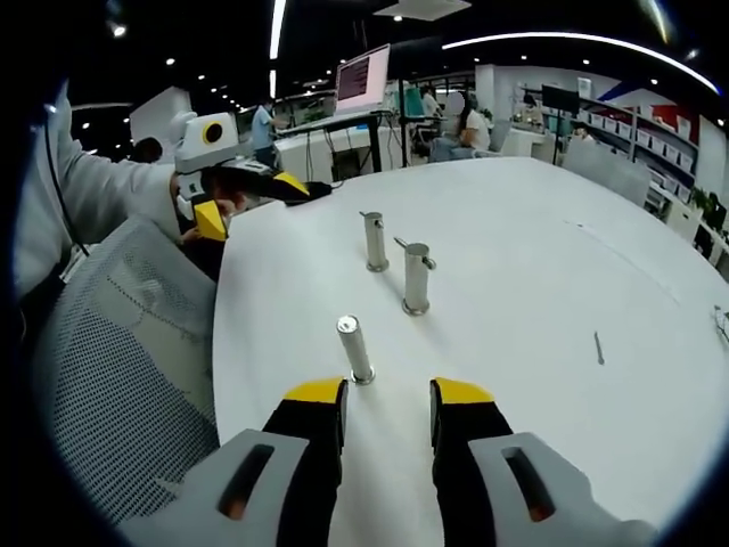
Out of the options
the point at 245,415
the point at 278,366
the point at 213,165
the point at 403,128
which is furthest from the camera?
the point at 403,128

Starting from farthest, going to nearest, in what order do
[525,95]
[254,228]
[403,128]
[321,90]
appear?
[321,90]
[525,95]
[403,128]
[254,228]

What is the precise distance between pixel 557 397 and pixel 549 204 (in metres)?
0.442

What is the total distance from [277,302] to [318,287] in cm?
4.9

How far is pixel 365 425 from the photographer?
14.1 cm

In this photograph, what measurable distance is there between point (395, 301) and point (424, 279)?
1.88 inches

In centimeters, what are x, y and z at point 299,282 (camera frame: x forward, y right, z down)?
(27.2, -9.3, 0.6)

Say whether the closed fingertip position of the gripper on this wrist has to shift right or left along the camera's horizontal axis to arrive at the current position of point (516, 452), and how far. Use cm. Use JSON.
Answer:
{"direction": "right", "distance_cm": 3.5}

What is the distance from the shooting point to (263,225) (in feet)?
1.389

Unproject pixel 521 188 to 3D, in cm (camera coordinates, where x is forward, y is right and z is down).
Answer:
(48.7, 34.7, -21.4)

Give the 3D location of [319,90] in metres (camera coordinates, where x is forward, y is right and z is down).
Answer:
(4.319, -1.390, -4.373)

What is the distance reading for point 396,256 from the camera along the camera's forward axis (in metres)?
0.294

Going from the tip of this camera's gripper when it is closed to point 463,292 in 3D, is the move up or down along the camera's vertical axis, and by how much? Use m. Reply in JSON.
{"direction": "up", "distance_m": 0.046}

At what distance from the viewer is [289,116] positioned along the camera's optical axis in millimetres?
3948

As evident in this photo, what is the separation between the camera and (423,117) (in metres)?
1.499

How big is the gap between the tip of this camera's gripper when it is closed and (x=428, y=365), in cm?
6.1

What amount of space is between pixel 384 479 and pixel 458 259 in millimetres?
242

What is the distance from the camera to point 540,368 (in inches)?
6.05

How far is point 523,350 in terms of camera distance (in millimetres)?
171

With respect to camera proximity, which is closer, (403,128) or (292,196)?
(292,196)

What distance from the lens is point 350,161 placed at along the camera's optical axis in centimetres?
225.1

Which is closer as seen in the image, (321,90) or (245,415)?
(245,415)

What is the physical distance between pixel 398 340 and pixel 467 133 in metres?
2.169

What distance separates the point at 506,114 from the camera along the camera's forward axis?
3.996m

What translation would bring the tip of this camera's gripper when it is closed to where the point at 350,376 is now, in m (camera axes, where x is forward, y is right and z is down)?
(0.048, -0.026, 0.015)

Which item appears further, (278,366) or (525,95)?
(525,95)

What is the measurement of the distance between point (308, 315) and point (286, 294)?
4.6cm
